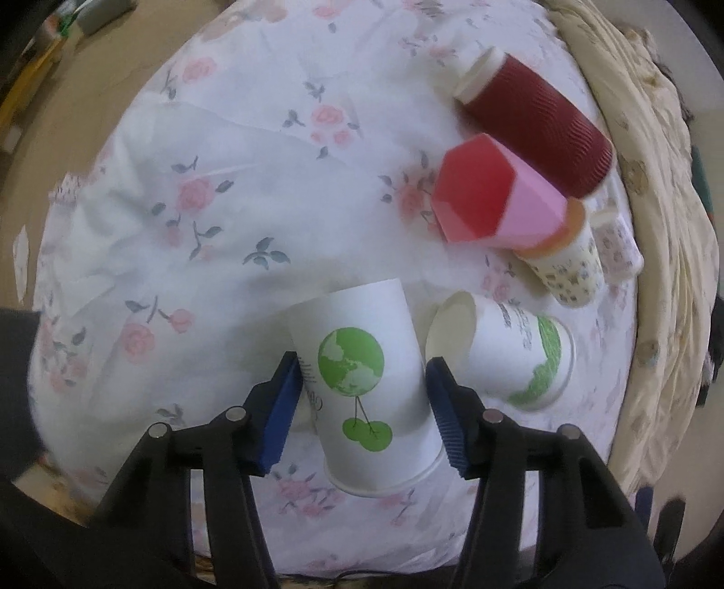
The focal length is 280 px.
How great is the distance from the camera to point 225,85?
11.0 cm

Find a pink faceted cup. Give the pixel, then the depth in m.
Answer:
[498,194], 0.124 m

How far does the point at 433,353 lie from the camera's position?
159 mm

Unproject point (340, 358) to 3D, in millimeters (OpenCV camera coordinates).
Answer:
(-8, 23, 93)

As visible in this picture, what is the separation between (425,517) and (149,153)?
325 mm

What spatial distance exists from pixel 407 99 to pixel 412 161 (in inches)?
2.03

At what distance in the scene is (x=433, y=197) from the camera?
169 millimetres

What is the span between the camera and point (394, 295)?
10.4cm

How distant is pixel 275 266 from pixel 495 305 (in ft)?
0.391

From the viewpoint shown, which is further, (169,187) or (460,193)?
(460,193)

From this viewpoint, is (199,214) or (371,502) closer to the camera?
(199,214)

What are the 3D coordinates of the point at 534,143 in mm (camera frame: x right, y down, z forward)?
(121, -105, 150)

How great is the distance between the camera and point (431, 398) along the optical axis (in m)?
0.100

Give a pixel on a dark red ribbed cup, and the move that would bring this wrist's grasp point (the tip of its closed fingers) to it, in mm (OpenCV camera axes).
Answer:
(534, 122), offset (118, -152, 9)

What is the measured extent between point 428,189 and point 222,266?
131mm

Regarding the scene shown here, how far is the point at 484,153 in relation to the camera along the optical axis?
0.129 meters

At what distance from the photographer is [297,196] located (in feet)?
0.460

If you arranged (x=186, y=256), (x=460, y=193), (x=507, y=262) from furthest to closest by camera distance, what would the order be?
(x=507, y=262)
(x=460, y=193)
(x=186, y=256)

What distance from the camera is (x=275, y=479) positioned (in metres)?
0.140
